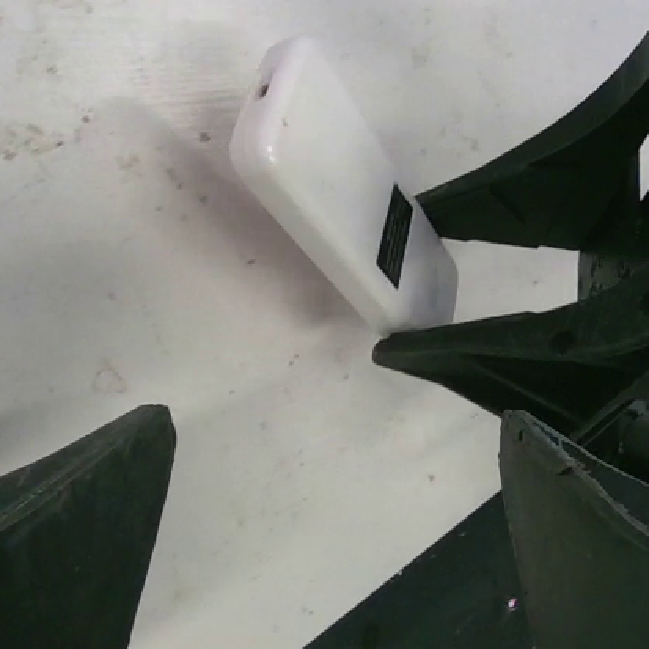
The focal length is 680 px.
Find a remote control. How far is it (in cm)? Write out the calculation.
Position in the image: (338, 200)
Endpoints: (258, 75), (414, 328)
Apparent size = √((414 − 258)² + (328 − 75)²) = 297 px
True size ≈ 10.3 cm
Depth = focal length × true size ÷ apparent size = 680 × 10.3 ÷ 297 = 23.6 cm
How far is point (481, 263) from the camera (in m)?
0.392
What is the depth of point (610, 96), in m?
0.224
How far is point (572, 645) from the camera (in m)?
0.099
